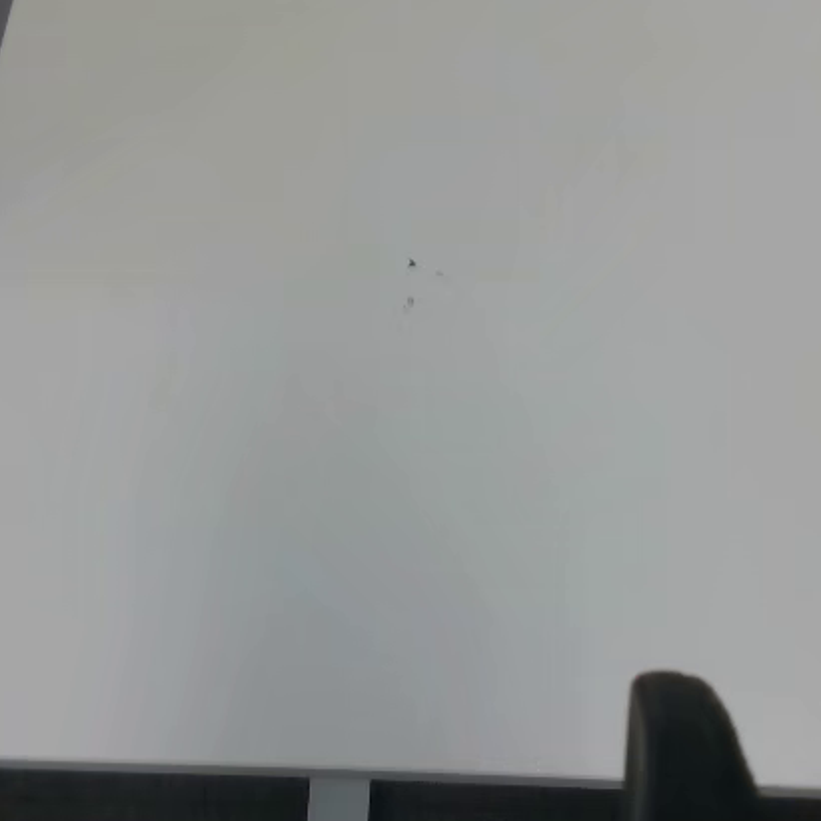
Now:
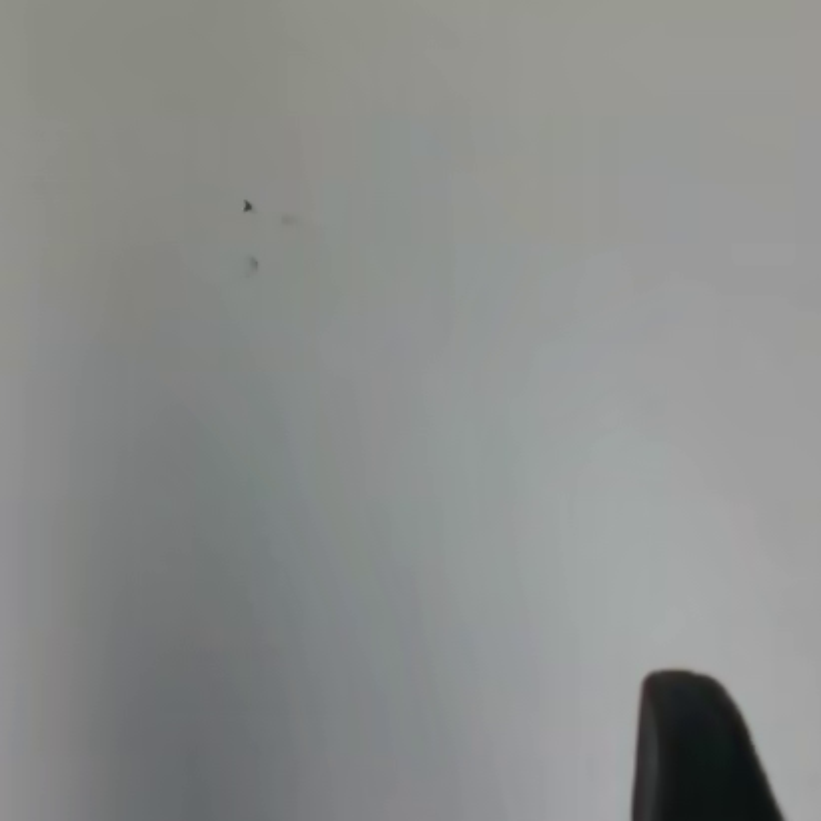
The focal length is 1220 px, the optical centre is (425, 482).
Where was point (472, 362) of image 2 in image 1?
[584, 382]
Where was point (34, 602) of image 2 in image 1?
[205, 516]
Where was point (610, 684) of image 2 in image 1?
[679, 638]
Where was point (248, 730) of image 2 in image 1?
[362, 636]
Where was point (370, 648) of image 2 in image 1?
[474, 584]
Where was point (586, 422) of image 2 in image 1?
[674, 435]
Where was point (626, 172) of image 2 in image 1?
[719, 266]
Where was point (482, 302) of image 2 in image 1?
[596, 342]
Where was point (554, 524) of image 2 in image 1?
[640, 507]
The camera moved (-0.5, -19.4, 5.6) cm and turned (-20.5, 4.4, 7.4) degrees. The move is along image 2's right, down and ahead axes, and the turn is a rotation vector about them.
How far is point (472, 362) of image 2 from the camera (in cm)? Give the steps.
In image 1: (584, 382)
Lens distortion: small
Corrected for the turn = (584, 382) rotated by (20.5, -4.4, -7.4) degrees = (454, -105)
Parallax in y = -105 − 362 = -467 px
Pixels from centre = -105 − 482 = -587 px
Depth = (focal length × move down − pixels from centre × move ahead) ÷ parallax = (1220 × (-19.4) − (-587) × 5.6) ÷ (-467) = (-23668 − (-3287.2)) ÷ (-467) = -20380.8 ÷ (-467) = 43.6 cm
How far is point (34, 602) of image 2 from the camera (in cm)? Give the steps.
In image 1: (205, 516)
Lens distortion: small
Corrected for the turn = (205, 516) rotated by (20.5, -4.4, -7.4) degrees = (69, 99)
Parallax in y = 99 − 602 = -503 px
Pixels from centre = 99 − 482 = -383 px
Depth = (focal length × move down − pixels from centre × move ahead) ÷ parallax = (1220 × (-19.4) − (-383) × 5.6) ÷ (-503) = (-23668 − (-2144.8)) ÷ (-503) = -21523.2 ÷ (-503) = 42.8 cm
